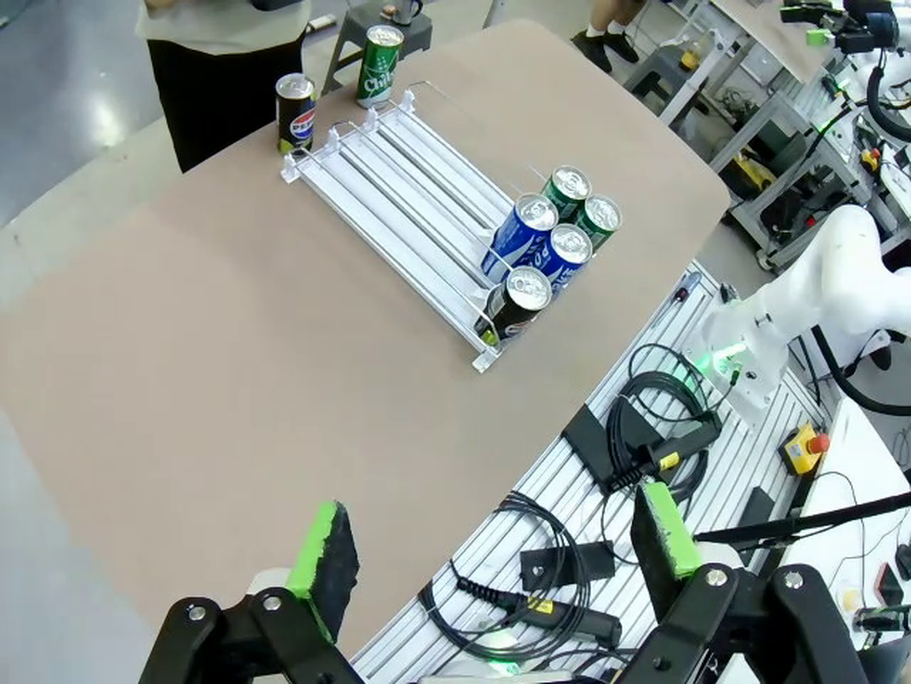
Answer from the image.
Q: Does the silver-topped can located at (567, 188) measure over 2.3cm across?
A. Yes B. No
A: A
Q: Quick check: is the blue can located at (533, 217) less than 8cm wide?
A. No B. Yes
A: B
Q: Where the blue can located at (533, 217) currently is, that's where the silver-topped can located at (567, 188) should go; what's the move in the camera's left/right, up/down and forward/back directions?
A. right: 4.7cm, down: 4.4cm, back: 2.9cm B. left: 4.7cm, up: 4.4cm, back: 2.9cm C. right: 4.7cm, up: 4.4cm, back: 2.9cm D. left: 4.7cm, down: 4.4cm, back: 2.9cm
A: D
